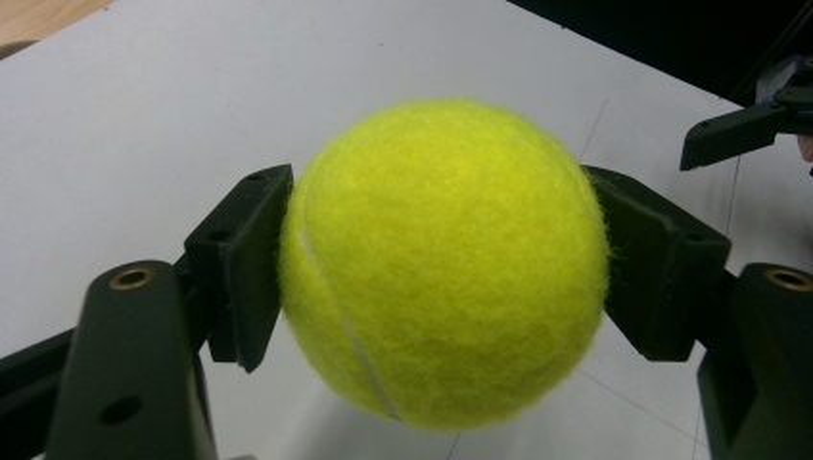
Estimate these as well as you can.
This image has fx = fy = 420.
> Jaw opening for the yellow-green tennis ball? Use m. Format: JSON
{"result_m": 0.067}
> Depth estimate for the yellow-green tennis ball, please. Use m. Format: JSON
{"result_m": 0.073}
